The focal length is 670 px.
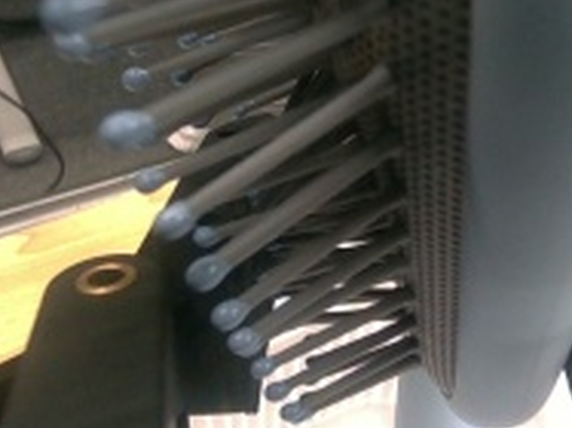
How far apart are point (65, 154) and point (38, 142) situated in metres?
0.055

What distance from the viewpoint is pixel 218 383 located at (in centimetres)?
8.7

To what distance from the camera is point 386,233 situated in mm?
82

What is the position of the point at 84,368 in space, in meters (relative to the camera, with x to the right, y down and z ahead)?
(-0.020, 0.015, 0.068)

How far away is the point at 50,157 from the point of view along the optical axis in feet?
4.418

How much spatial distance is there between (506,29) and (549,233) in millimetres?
23

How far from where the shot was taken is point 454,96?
60 mm

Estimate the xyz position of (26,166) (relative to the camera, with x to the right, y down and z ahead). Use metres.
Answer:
(-0.488, -0.090, 1.327)

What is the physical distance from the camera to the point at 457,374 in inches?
3.49

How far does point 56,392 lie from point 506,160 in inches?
1.88

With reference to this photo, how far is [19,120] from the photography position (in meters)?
1.365

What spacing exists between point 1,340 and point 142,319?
0.295 meters

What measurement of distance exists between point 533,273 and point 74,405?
0.048m

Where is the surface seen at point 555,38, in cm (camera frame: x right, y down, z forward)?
(2.1, -1.4, 5.0)

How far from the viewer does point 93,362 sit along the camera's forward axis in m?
0.069

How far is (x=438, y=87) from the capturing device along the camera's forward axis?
0.201 feet

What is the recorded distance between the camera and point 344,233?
8.1 centimetres

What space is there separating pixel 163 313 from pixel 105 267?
1.3cm
